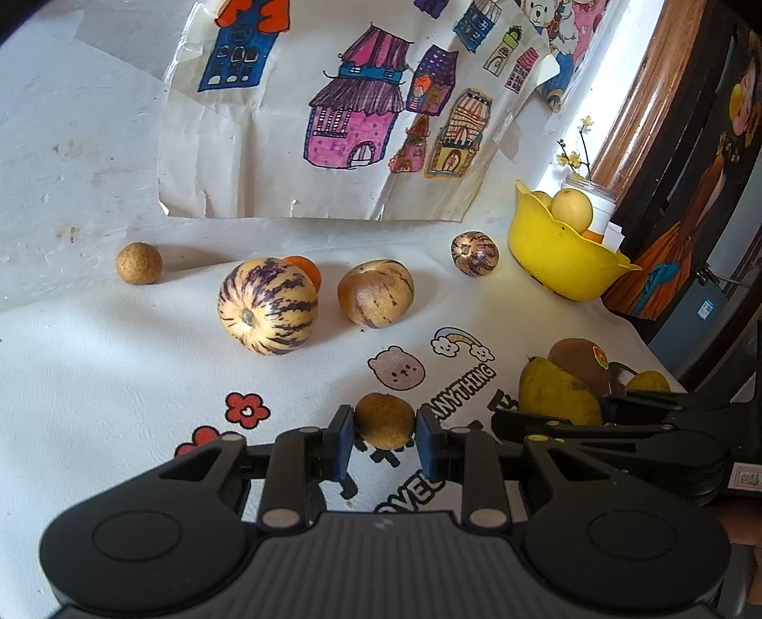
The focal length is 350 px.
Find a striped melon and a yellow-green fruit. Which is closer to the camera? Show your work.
Striped melon: pixel (268, 299), depth ≈ 15.5 cm
Yellow-green fruit: pixel (548, 390), depth ≈ 19.4 cm
Compare the depths: 15.5 < 19.4
Closer: striped melon
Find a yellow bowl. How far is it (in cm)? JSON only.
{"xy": [567, 263], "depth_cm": 39.6}
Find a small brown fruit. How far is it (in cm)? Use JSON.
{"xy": [138, 261], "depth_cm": 16.1}
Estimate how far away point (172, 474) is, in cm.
7.1
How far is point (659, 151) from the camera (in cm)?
50.3
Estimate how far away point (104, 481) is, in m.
0.096
